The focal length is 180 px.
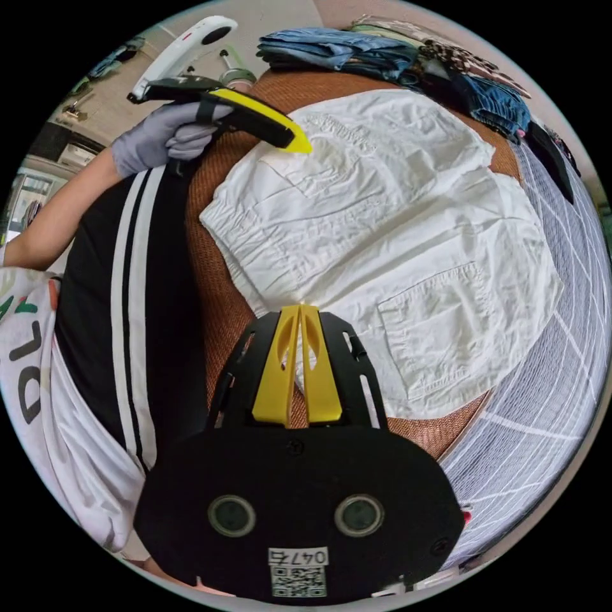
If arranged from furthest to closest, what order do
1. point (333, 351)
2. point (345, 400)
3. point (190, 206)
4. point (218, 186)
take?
point (190, 206) → point (218, 186) → point (333, 351) → point (345, 400)

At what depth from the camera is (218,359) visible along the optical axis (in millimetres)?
210

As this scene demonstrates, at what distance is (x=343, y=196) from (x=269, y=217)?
0.084 metres

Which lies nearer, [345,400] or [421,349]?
[345,400]

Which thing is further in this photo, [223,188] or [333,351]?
[223,188]

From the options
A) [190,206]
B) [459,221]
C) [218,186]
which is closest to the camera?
[459,221]

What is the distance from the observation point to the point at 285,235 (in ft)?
0.591

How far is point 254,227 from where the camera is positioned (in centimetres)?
18.3

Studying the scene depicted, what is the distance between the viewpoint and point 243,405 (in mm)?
60

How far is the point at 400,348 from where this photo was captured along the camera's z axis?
171mm

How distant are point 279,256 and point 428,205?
17.4 cm

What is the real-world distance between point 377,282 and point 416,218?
8.3 centimetres

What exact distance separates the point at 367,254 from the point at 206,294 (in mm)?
204

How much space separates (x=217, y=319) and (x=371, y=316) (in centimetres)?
18.6

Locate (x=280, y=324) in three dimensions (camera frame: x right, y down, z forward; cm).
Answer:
(-1.6, 0.8, 10.1)

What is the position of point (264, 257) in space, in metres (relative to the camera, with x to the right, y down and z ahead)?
(-0.047, -0.056, 0.185)

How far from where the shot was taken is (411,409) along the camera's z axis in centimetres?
17.3

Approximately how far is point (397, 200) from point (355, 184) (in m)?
0.049

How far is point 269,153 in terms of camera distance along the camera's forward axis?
169mm

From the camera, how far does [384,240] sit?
0.161 m

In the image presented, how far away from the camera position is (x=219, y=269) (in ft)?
0.695

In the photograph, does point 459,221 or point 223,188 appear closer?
point 459,221

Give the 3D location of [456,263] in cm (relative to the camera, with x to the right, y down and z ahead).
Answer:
(16.0, -5.0, 15.0)
